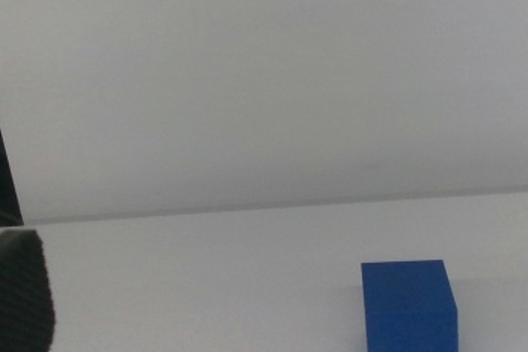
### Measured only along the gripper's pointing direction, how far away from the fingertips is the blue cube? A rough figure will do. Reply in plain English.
That'd be 8 in.

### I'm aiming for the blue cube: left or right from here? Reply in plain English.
Right, as far as I can tell.

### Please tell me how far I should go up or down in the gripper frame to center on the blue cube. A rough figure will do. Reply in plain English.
6 in down in the tool frame.

